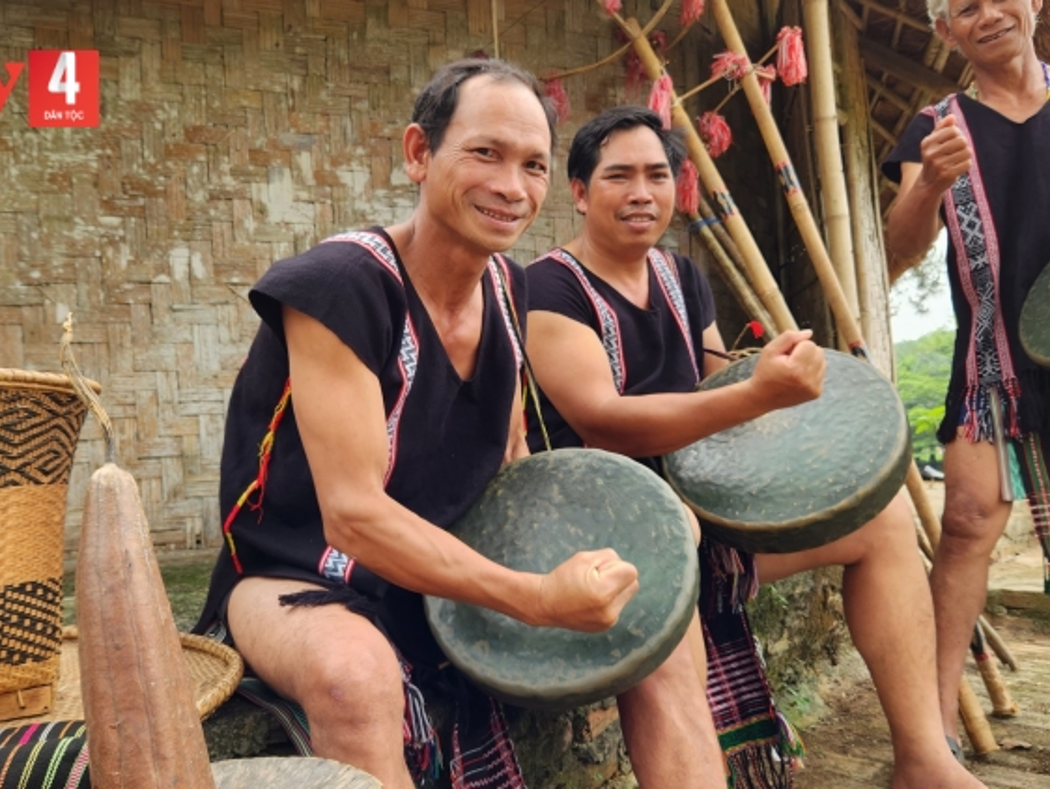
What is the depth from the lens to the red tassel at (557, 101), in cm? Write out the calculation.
Opposite edges: (549, 78), (566, 119)
Real size across the line of sight ~ 17.8 cm
Size in the image = sqrt((566 - 549)**2 + (119 - 78)**2) = 44 px
Focal length ~ 980 px
Distance from the camera = focal length * real size / size in the image = 980 * 17.8 / 44 = 396.5 cm
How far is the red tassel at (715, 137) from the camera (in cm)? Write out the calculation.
Opposite edges: (705, 111), (724, 152)
Real size across the line of sight ~ 18.4 cm
Size in the image = sqrt((724 - 705)**2 + (152 - 111)**2) = 45 px
Distance from the camera = focal length * real size / size in the image = 980 * 18.4 / 45 = 400.7 cm
